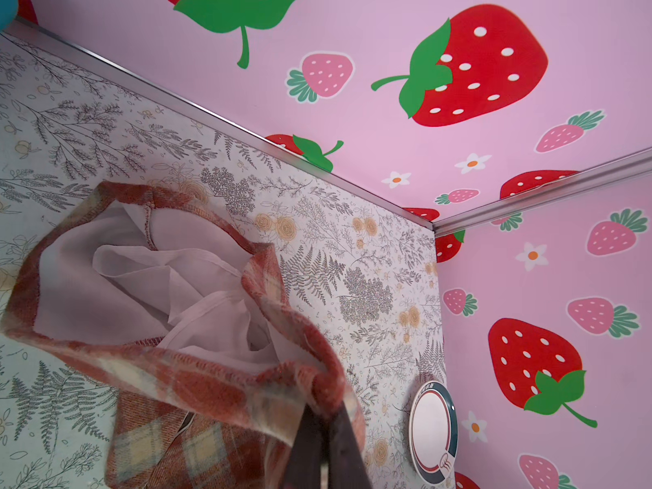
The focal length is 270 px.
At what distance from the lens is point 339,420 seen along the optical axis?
78 millimetres

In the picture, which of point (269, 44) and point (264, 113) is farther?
point (264, 113)

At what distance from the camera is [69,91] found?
12.59 inches

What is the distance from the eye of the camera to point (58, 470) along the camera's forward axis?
0.245 metres

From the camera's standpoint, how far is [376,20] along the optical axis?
321 millimetres

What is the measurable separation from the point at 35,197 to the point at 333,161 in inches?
16.76

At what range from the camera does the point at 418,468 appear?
0.511 meters

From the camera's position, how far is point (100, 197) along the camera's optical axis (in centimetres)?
30.5

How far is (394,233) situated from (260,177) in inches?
13.51

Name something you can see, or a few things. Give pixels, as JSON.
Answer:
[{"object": "red-and-cream plaid skirt", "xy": [199, 382]}]

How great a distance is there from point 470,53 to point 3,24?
457 millimetres

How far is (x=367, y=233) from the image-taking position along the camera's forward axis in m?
0.586

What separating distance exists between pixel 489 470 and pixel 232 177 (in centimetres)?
78.7

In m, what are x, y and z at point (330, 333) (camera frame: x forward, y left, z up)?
(0.469, -0.008, -0.147)

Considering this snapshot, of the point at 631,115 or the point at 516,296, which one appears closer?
the point at 631,115

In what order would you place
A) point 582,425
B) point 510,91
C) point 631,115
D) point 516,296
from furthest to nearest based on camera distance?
point 516,296
point 582,425
point 631,115
point 510,91

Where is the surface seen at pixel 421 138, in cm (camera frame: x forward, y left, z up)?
(49.3, -16.9, 17.4)

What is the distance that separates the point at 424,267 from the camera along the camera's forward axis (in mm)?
693
